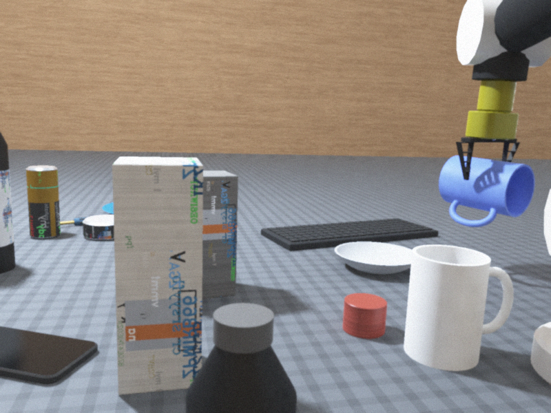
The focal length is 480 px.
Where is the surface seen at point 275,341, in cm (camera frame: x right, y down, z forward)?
(0.0, 14.6, 52.0)

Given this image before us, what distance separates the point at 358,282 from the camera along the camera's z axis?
2.357 ft

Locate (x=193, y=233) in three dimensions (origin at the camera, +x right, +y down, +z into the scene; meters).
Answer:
(-0.068, 0.022, 0.398)

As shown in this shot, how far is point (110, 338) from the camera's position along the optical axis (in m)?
0.513

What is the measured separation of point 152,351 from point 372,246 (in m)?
0.524

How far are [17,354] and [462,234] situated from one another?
89.8 centimetres

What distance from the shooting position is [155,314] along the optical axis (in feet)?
1.323

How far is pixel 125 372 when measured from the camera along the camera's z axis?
406 mm

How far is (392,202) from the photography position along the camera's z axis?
1462mm

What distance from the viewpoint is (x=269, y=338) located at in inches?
9.14

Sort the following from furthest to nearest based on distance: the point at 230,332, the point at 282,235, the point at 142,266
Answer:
the point at 282,235 > the point at 142,266 > the point at 230,332

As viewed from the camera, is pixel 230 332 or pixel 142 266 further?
pixel 142 266

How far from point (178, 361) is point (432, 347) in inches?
9.64

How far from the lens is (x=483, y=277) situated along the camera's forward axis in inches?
18.12

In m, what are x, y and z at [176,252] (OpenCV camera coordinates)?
(-0.082, 0.038, 0.398)

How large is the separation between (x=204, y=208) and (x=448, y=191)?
1.328 ft

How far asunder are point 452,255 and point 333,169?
1868mm

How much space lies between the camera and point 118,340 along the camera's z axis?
400 millimetres

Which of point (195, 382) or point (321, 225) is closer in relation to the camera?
point (195, 382)

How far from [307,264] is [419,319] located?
1.091 feet

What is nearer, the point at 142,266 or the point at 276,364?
the point at 276,364

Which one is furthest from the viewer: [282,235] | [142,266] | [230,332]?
[282,235]

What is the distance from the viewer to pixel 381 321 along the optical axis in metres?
0.534
